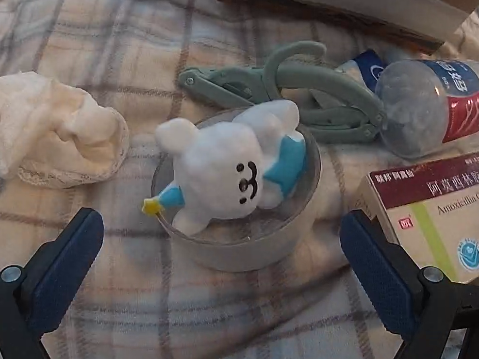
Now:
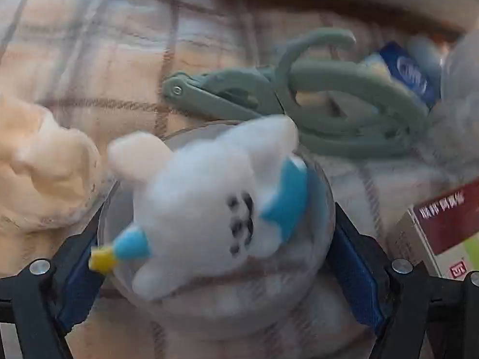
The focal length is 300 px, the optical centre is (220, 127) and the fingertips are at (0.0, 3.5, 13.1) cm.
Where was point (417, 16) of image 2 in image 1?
[396, 28]
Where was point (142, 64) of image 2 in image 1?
[163, 59]
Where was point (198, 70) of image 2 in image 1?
[206, 66]
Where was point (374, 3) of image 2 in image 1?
[358, 17]
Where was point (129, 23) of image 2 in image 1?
[152, 25]
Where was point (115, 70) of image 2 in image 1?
[141, 63]
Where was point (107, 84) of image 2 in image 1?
[134, 74]
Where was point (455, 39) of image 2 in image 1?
[430, 49]
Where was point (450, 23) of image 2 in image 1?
[426, 35]
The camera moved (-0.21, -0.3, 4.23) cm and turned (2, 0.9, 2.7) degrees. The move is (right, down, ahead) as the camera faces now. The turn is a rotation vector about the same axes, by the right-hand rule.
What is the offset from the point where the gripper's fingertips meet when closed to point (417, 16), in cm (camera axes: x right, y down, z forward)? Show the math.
In image 1: (396, 28)
Lens distortion: too large to triangulate
Depth by eye ≈ 15.4 cm
Right of the camera ≈ 12.9 cm
Down from the camera ≈ -7.3 cm
From the fingertips = (right, down, depth) - fingertips = (12.9, -7.3, 15.4) - (0.0, 3.5, 13.1) = (12.9, -10.8, 2.3) cm
Between the fingers? no
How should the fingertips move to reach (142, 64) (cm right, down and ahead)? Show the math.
In image 1: (163, 59)
Lens distortion: small
Corrected for the turn = (163, 59) rotated by (-2, -0.9, -2.7) degrees = (156, 73)
Disparity in x = 156 - 142 = 14 px
Pixels from centre = 156 - 220 = -64 px
Depth = (focal length × move right - pixels from centre × move ahead) / disparity = (300 × (-0.21) - (-64) × 4.23) / 14 = (-63 - (-270.72)) / 14 = 207.72 / 14 = 14.8 cm
Right of the camera ≈ -4.0 cm
Down from the camera ≈ -3.3 cm
From the fingertips = (right, down, depth) - fingertips = (-4.0, -3.3, 14.8) - (0.0, 3.5, 13.1) = (-4.0, -6.8, 1.7) cm
Between the fingers? no
